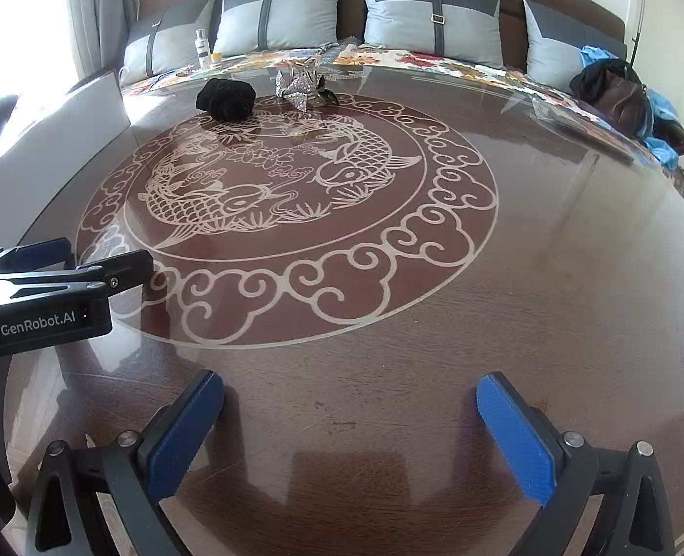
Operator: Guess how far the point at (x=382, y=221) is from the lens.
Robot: Looks like 16.8 centimetres.
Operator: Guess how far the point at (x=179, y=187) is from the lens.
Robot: Looks like 20.0 centimetres.
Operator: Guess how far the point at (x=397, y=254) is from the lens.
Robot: Looks like 15.3 centimetres.
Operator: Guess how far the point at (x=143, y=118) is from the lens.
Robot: Looks like 34.2 centimetres.
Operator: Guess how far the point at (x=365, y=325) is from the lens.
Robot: Looks like 12.8 centimetres.
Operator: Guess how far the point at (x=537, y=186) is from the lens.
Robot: Looks like 19.9 centimetres.
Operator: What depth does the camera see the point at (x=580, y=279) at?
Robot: Roughly 14.1 centimetres from the viewpoint.
